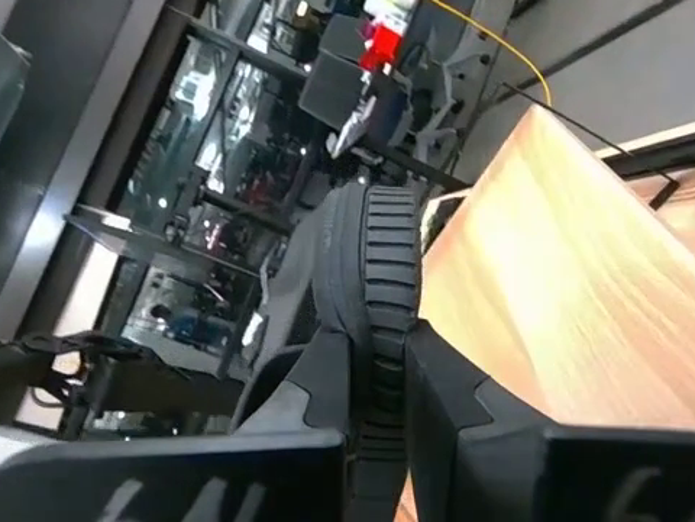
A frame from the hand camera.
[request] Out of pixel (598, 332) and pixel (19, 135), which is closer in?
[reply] pixel (598, 332)
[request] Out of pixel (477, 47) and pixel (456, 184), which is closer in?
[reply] pixel (456, 184)
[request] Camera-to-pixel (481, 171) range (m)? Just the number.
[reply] 2.80
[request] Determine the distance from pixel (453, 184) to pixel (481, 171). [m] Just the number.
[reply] 0.18
